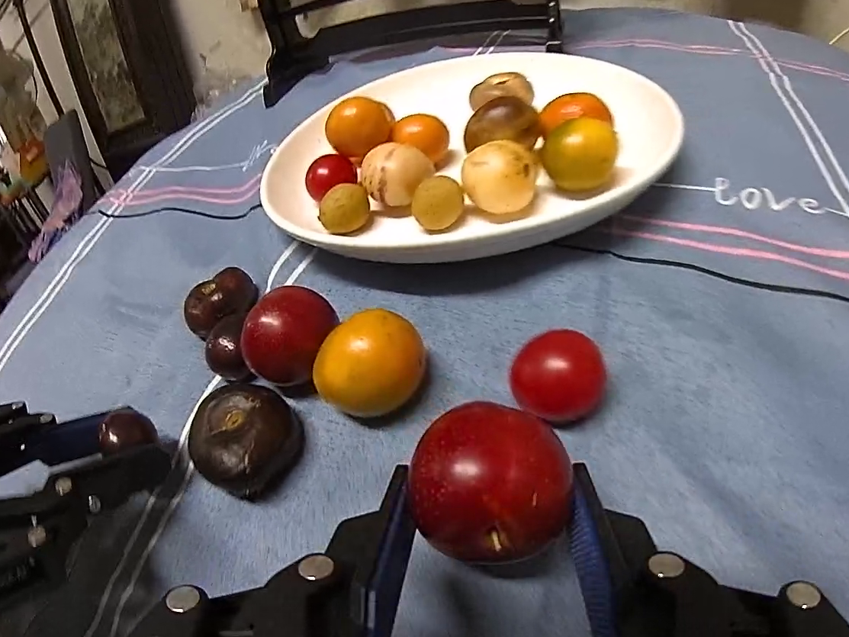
To make the tan round fruit @ (438, 204) as far from the camera as the small red tomato @ (557, 379), which way would the tan round fruit @ (438, 204) need to move, away from the camera or toward the camera? Toward the camera
Starting your eye at the small red tomato @ (557, 379) in the image and moving it to the small yellow round fruit @ (370, 361), does your gaze move left or right? Left
Would moving the small yellow round fruit @ (370, 361) a bit to the right, as the camera sees it, bring it sideways closer to the small red tomato @ (557, 379)? Yes
Moving at the same steady speed straight from the camera, which could the gripper reach last, the small red tomato @ (557, 379) or the tan round fruit @ (438, 204)? The tan round fruit
Would the NumPy slice img[:, :img.shape[1] // 2] include the part of the white plate @ (645, 114)? No
If you swept your eyes down from the top edge of the picture, which of the tan round fruit @ (438, 204) or the small yellow round fruit @ (370, 361) would you come to first? The tan round fruit
